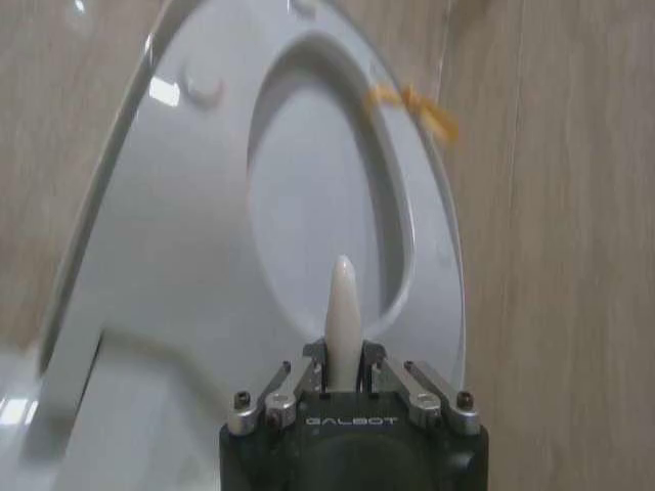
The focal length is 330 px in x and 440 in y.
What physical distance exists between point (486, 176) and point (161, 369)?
30.99 inches

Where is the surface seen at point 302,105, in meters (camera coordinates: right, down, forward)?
(-0.037, -0.143, 0.439)

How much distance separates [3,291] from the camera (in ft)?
1.455

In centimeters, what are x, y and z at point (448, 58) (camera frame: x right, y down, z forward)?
(37.7, -45.3, 104.2)

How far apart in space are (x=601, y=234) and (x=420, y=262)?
0.418m

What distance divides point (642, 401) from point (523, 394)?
16.7cm

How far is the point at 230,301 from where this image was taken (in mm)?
262

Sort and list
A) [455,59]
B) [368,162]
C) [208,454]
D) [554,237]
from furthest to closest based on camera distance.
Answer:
[455,59]
[554,237]
[368,162]
[208,454]

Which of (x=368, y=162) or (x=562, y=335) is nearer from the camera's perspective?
(x=368, y=162)

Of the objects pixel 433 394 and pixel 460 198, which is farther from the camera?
pixel 460 198

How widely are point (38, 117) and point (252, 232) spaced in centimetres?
45.4

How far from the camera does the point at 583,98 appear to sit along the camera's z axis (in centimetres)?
66.2

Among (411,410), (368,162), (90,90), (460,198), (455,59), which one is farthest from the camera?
(455,59)

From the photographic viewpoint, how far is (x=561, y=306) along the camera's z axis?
59.1cm

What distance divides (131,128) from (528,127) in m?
0.800

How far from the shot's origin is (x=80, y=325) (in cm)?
21.9

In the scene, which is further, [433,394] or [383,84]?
[383,84]

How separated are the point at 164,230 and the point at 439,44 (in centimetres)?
106.2

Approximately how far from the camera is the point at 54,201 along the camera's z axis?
0.488m

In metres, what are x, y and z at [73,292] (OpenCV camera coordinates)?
(-0.170, 0.021, 0.217)

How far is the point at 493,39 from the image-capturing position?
2.961 feet

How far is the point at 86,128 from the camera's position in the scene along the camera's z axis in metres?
0.523

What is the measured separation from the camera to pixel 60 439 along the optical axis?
0.209 m
